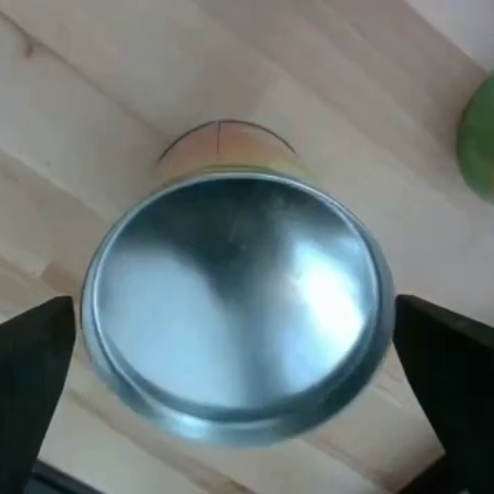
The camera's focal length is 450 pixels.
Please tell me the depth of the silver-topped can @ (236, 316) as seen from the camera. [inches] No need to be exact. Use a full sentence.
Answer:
The estimated depth of the silver-topped can @ (236, 316) from the camera is 4 in.
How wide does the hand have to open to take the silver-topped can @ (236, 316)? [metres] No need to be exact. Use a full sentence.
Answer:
Side to side, the width of the silver-topped can @ (236, 316) is about 0.06 m.
